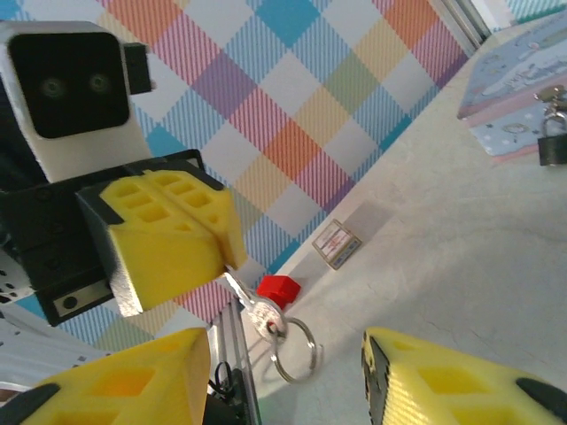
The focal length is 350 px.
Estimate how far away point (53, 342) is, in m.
0.363
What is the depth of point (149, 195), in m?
0.136
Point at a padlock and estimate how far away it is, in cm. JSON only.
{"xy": [551, 146], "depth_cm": 33.3}
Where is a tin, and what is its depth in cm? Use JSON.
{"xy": [505, 89], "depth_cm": 35.7}
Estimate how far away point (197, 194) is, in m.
0.139
